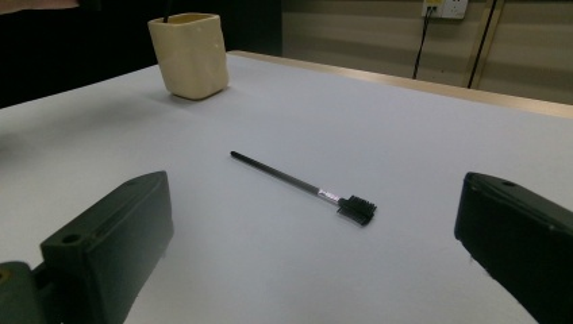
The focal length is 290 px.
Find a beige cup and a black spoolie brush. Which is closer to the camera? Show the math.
Beige cup: at (188, 41), depth ≈ 39.6 cm
Black spoolie brush: at (357, 208), depth ≈ 23.3 cm
Compare the depths: 23.3 < 39.6
Closer: black spoolie brush
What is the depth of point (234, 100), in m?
0.442
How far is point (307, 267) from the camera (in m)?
0.196
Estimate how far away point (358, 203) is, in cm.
23.8
